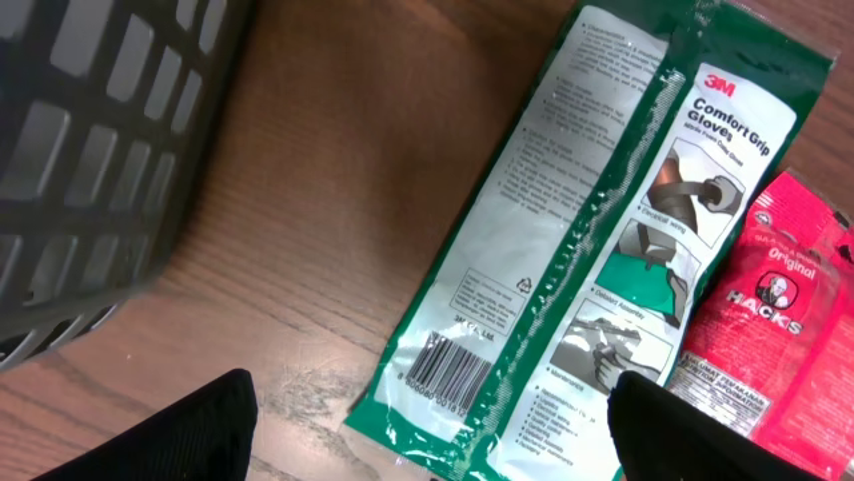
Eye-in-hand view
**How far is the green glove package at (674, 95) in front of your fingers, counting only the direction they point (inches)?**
About 6.5 inches along the axis.

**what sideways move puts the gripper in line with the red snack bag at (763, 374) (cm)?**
16.4 centimetres to the right to line up with the red snack bag at (763, 374).

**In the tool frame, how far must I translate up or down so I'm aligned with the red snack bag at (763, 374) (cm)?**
The up/down offset of the red snack bag at (763, 374) from the tool axis, in the end effector's frame, is 7.8 centimetres down.

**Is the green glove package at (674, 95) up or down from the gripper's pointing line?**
In the tool frame, pointing straight at the green glove package at (674, 95) requires the gripper to move up.

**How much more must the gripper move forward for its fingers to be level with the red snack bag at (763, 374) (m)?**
Approx. 0.089 metres.

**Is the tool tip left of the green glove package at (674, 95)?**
yep

